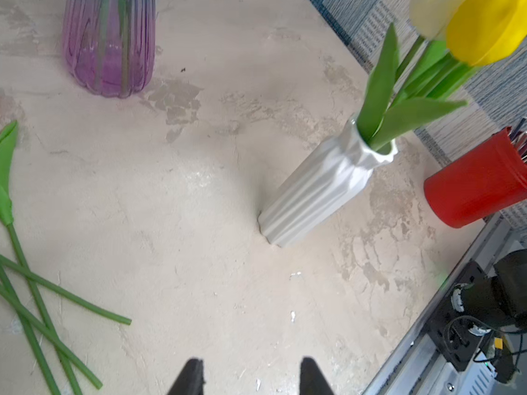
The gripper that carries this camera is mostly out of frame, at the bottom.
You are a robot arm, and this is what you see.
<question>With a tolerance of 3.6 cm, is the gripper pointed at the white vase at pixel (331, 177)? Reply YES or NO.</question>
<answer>NO</answer>
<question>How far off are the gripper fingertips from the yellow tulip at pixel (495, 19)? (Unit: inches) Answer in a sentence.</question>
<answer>The Euclidean distance from the gripper fingertips to the yellow tulip at pixel (495, 19) is 7.0 in.</answer>
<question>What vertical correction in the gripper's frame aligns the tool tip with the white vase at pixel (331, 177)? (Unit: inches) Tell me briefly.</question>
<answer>Go 1.0 in down.</answer>
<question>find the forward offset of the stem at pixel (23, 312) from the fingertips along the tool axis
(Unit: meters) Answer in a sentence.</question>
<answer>The approach depth from the fingertips to the stem at pixel (23, 312) is about 0.129 m.</answer>
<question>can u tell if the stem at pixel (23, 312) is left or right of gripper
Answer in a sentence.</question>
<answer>In the photo, the stem at pixel (23, 312) is found to the left of the gripper.</answer>
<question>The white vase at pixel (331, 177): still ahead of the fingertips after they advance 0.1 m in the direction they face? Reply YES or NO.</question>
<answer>YES</answer>
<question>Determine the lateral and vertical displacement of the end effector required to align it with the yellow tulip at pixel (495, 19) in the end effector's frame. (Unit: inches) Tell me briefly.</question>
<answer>It's 4.4 in right and 3.6 in up.</answer>
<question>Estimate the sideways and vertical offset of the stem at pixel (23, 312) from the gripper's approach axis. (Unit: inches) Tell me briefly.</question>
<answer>It's 7.6 in left and 4.3 in down.</answer>
